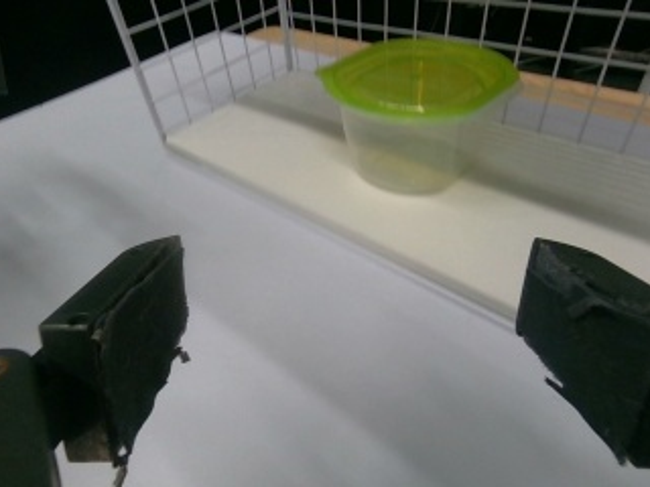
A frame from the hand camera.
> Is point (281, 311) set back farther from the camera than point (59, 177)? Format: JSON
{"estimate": false}
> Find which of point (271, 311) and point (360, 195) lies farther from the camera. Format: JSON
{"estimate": "point (360, 195)"}
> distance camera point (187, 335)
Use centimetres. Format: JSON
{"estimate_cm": 22.5}
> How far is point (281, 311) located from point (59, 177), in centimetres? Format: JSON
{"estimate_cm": 24.3}
